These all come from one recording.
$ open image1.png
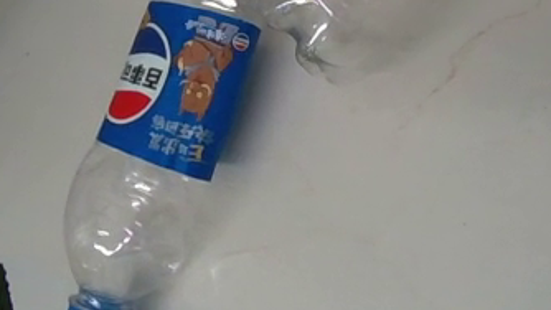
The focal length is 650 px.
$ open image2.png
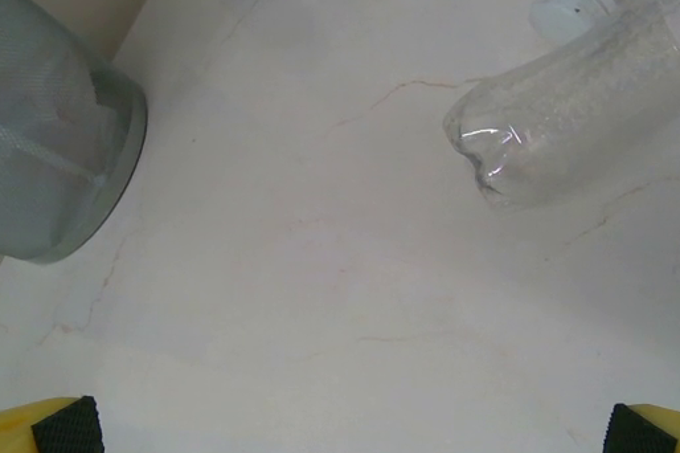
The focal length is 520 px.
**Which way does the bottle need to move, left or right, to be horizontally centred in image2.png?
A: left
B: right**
A: left

